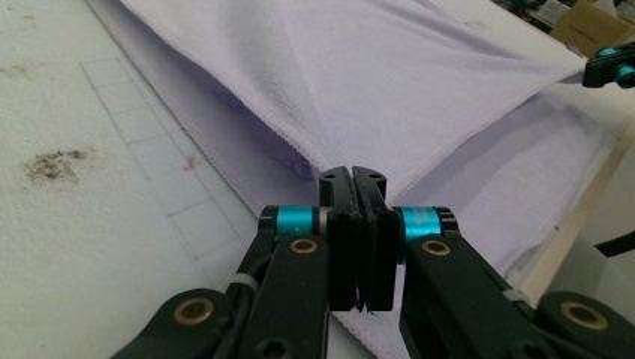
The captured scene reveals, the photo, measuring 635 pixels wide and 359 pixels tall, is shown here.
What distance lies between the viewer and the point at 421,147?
207 mm

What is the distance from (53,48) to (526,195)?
312 mm

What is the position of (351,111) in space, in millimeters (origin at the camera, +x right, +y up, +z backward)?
(22, 46, -218)

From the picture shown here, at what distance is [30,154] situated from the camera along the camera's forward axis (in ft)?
0.465

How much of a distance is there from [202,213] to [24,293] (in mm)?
65

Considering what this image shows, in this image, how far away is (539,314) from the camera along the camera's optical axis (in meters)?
0.056

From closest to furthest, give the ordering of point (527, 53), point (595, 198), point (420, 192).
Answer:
point (420, 192) < point (595, 198) < point (527, 53)

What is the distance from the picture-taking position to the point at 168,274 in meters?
0.126

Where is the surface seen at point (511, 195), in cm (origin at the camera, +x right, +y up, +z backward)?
(13.0, -1.1, -21.7)

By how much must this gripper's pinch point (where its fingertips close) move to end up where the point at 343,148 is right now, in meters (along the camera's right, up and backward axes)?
(0.006, 0.025, -0.078)

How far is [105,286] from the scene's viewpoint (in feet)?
0.386

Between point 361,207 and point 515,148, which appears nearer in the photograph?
point 361,207

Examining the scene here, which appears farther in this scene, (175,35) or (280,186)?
(175,35)

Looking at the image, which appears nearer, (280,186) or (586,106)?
(280,186)

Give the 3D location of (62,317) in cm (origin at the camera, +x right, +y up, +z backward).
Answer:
(-8.6, -4.6, -10.8)

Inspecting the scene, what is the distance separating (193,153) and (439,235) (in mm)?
132

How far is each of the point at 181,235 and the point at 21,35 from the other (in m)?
0.165

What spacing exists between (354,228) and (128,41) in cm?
21.1

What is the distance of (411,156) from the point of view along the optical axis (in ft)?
0.653

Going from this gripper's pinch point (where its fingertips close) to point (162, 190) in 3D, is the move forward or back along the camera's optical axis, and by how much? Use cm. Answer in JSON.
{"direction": "forward", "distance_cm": 3.5}

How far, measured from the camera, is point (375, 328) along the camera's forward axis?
0.376 feet

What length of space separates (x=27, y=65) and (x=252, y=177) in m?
0.138

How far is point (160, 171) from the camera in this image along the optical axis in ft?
0.507

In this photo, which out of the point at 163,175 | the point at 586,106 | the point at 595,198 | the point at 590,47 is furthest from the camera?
the point at 590,47

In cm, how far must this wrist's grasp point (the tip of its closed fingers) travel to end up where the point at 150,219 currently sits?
8.5

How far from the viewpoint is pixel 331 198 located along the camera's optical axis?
0.307 ft

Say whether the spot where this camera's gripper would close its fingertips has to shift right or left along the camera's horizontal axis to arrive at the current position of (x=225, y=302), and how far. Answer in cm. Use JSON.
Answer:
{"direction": "left", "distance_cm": 2.6}
